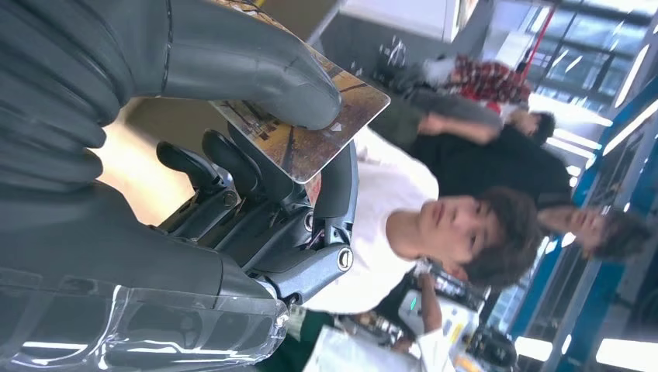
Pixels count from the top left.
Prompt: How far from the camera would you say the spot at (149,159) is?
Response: 47.0 cm

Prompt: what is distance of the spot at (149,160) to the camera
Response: 47.1 cm

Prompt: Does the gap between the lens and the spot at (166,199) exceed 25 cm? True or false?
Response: True

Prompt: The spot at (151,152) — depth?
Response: 46.8 cm

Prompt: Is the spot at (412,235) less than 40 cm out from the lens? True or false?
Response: False

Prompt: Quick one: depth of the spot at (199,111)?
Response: 33.2 cm

